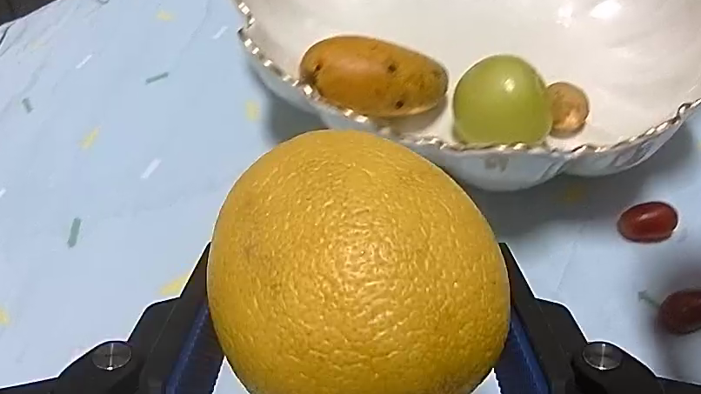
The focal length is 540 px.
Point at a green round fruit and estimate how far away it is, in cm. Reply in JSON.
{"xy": [499, 96], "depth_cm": 22.8}
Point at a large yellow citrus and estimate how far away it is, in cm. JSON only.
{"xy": [359, 301], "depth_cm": 7.0}
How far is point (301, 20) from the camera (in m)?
0.309
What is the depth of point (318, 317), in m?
0.070
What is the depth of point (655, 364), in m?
0.183
